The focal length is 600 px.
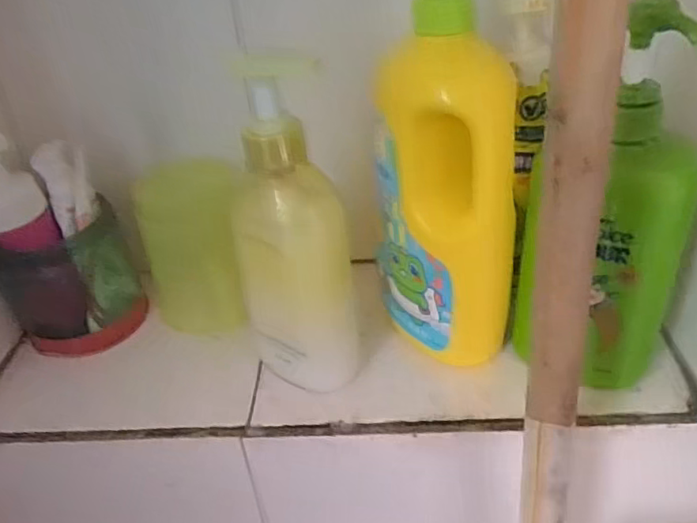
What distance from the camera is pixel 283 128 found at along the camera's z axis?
335 mm

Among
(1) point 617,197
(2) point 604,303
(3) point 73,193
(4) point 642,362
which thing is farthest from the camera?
(3) point 73,193

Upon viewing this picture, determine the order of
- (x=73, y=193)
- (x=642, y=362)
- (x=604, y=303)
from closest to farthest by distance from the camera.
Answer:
(x=604, y=303) < (x=642, y=362) < (x=73, y=193)

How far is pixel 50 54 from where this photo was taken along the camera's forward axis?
0.47m

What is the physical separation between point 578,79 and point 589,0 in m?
0.03

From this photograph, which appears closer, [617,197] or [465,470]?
[617,197]

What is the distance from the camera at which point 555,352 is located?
0.899 feet

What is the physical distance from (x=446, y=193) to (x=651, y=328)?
15.8 centimetres

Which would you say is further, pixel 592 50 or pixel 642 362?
pixel 642 362

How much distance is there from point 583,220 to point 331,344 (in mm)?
208

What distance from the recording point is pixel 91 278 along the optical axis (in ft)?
1.50

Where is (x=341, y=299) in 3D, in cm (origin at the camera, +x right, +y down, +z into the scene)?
(-0.4, 2.5, 39.0)

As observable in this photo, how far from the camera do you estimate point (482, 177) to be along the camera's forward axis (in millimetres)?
343

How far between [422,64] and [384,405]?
0.736 feet

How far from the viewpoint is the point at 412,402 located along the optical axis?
0.41 m

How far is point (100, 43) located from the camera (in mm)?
512

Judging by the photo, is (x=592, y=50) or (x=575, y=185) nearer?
(x=592, y=50)

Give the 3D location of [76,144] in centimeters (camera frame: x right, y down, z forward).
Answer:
(-19.6, -8.4, 43.1)

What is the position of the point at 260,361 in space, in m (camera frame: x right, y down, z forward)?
(-0.066, 0.075, 0.447)

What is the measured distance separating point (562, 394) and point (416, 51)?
0.20m

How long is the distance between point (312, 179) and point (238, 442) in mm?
181

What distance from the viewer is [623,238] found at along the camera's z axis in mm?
332

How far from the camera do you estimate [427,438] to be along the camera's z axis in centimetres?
39.1
